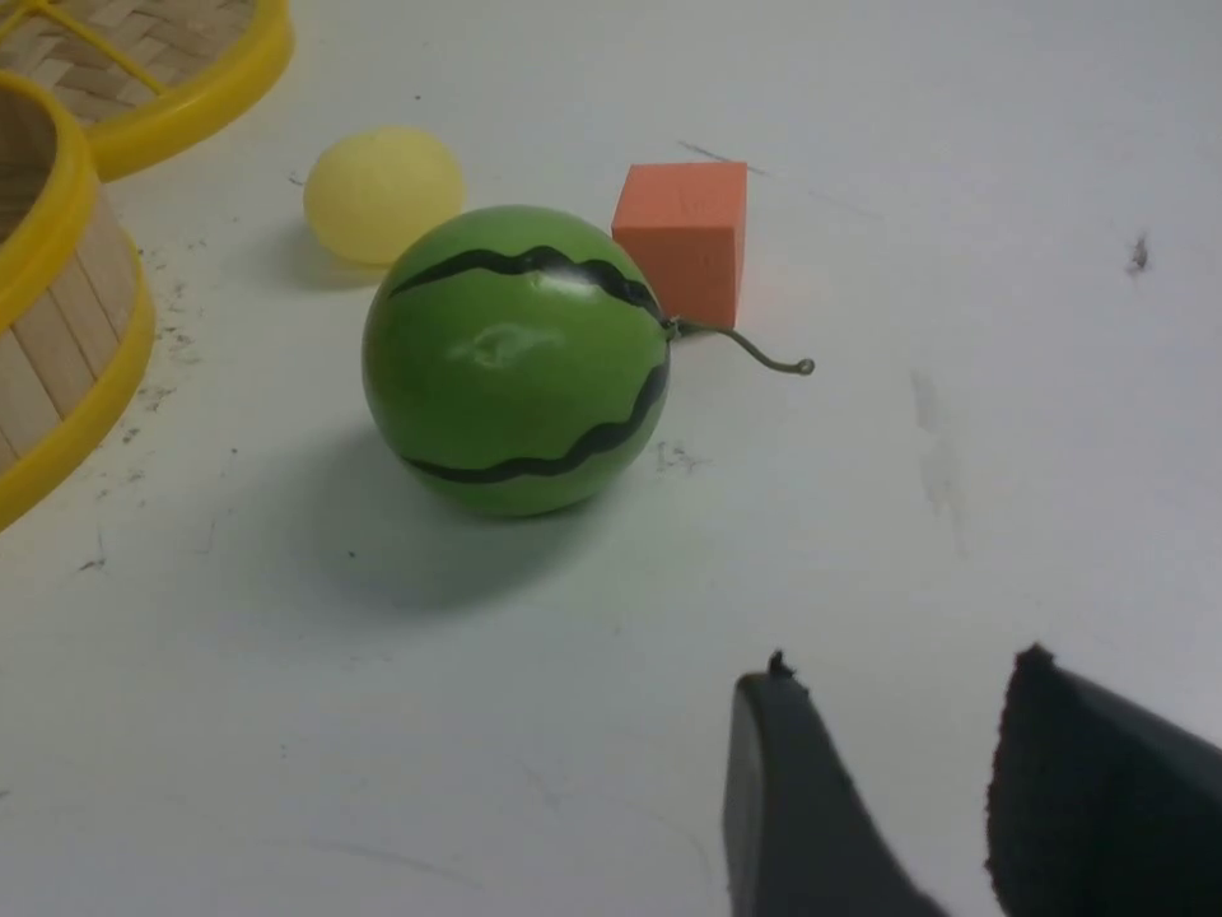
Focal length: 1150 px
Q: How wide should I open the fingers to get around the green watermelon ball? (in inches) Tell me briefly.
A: 2.8 inches, roughly.
